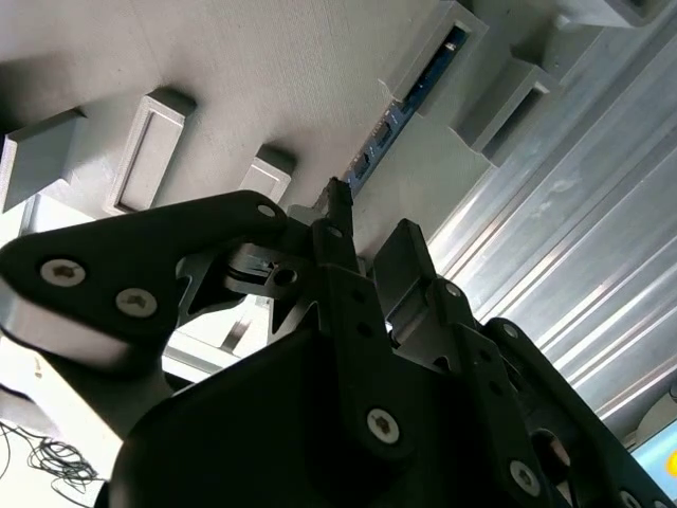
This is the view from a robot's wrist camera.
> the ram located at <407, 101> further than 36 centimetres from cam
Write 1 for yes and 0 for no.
0
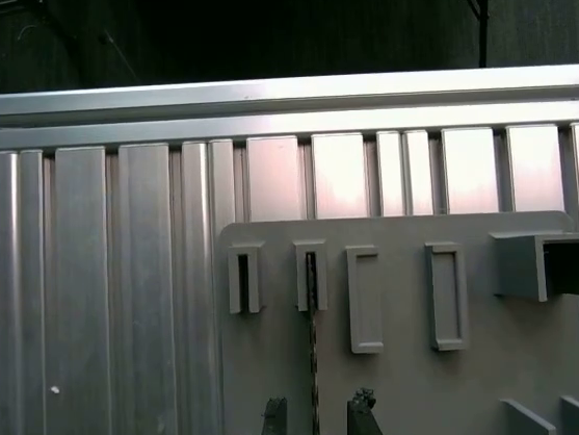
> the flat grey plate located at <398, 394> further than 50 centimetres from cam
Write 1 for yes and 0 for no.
0
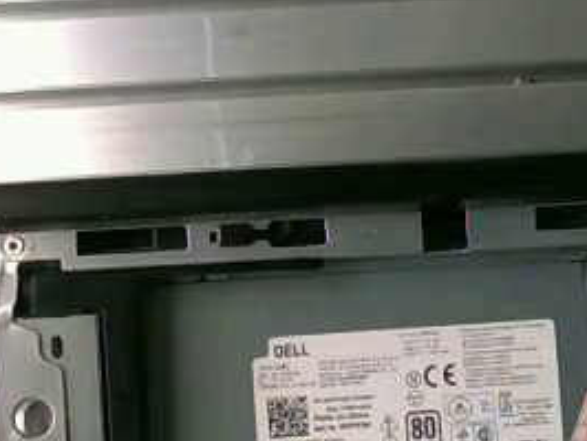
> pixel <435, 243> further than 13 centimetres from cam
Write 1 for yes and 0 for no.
1
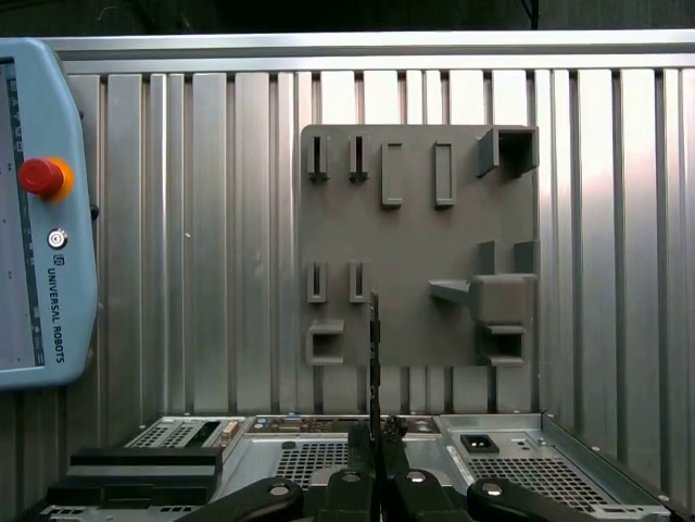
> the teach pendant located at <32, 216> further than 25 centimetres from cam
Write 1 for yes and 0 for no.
1
